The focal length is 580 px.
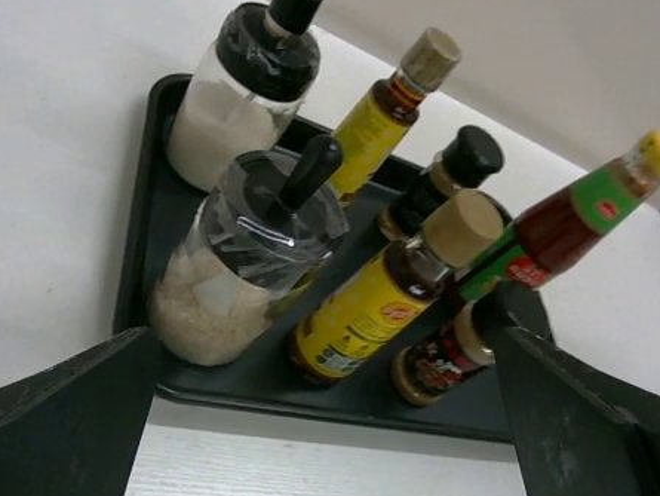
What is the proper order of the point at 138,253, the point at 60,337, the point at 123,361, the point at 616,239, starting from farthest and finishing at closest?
1. the point at 616,239
2. the point at 138,253
3. the point at 60,337
4. the point at 123,361

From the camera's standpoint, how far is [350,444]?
1.110ft

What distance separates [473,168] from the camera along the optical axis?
399 millimetres

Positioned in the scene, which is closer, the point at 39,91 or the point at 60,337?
the point at 60,337

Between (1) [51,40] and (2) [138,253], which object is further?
(1) [51,40]

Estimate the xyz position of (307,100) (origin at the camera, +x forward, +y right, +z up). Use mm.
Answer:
(512, -19, 128)

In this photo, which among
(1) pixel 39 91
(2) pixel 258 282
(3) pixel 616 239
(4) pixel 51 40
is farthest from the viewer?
(3) pixel 616 239

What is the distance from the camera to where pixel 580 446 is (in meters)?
0.094

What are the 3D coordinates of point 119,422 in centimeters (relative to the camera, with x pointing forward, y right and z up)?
(12.6, -4.6, -3.8)

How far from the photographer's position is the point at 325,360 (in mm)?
329

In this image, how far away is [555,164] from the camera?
0.731 meters

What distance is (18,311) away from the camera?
0.281 meters

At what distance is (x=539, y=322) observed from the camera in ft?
1.053

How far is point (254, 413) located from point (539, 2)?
52.3cm

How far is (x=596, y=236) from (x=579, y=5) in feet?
1.123

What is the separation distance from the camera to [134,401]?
13.6cm

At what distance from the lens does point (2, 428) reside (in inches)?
3.36

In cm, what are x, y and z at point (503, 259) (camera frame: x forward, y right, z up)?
(41.7, 12.6, -0.8)

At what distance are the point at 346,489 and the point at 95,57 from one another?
32.8cm

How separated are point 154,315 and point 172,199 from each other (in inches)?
3.69

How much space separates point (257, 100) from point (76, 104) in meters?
0.127

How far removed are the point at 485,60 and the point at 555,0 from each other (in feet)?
0.301

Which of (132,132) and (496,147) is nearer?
(132,132)
